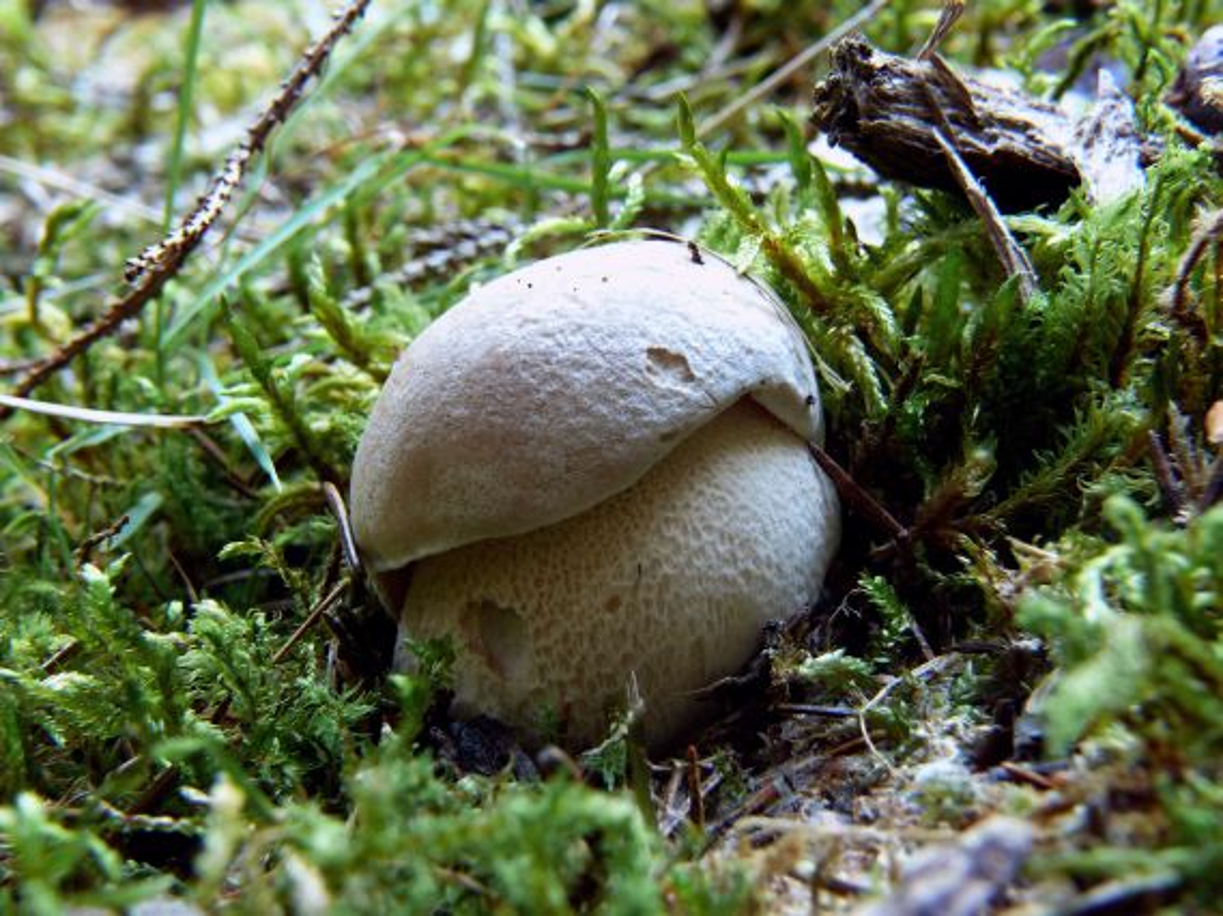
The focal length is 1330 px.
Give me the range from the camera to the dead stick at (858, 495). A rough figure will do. 0.20 m
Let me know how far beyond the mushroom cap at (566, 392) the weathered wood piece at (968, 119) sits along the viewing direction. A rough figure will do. 0.05 m
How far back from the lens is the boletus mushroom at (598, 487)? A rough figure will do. 0.17 m
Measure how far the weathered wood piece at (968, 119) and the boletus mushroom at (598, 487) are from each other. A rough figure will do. 0.10 m
